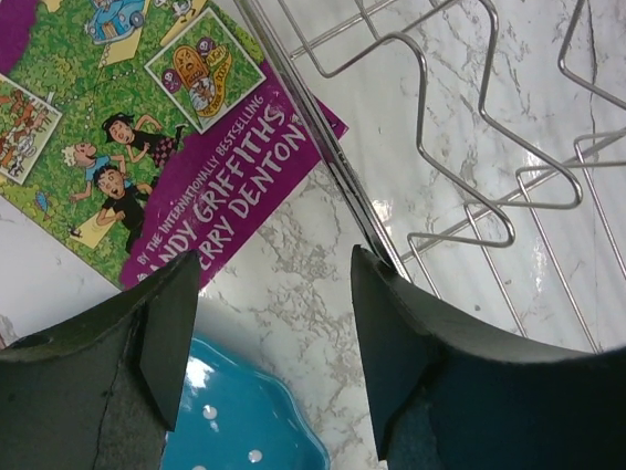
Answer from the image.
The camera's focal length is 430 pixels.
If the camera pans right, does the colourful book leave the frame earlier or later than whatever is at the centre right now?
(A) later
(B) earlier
B

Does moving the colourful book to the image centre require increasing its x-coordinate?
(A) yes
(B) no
A

